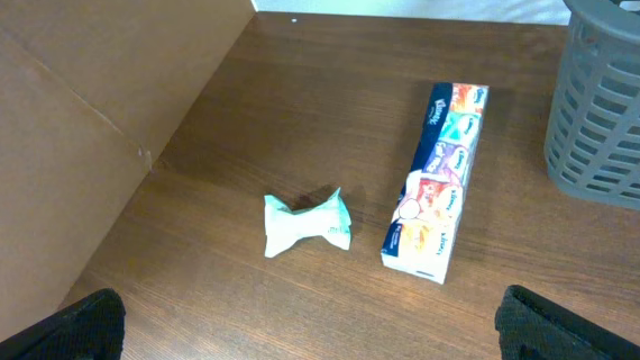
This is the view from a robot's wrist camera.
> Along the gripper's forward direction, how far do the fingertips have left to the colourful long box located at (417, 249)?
Something like 26 cm.
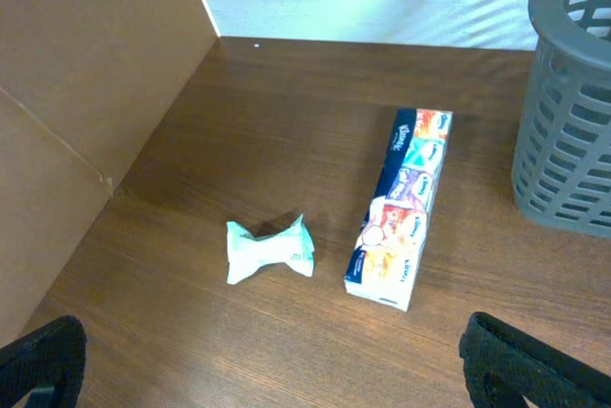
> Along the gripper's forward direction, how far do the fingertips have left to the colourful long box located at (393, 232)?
Something like 30 cm.
